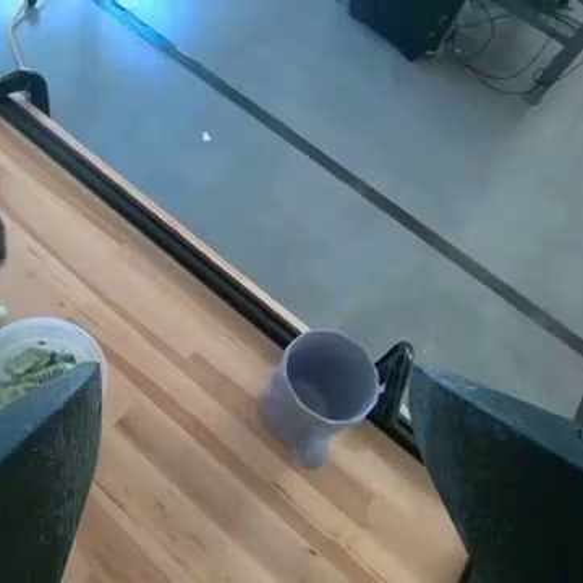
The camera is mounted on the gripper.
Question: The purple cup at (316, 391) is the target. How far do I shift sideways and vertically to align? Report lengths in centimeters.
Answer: The lateral and vertical move bringing the gripper in line with the purple cup at (316, 391) is 8.7 cm to the right and 21.4 cm down.

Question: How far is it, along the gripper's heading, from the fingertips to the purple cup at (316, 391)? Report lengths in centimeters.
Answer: In the pointing direction, the distance still to close between the jaws and the purple cup at (316, 391) is 35.1 cm.

